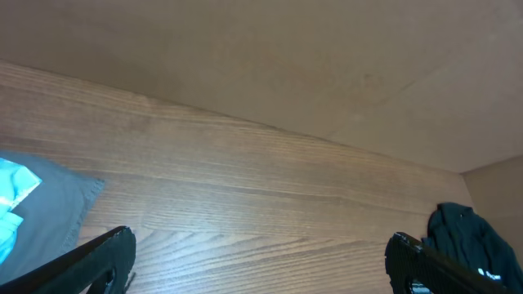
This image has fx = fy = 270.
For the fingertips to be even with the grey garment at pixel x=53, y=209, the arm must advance 18.5 cm.
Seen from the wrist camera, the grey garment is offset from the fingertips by 25.7 cm left.
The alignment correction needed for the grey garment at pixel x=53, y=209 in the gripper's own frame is 25.7 cm left and 13.8 cm down.
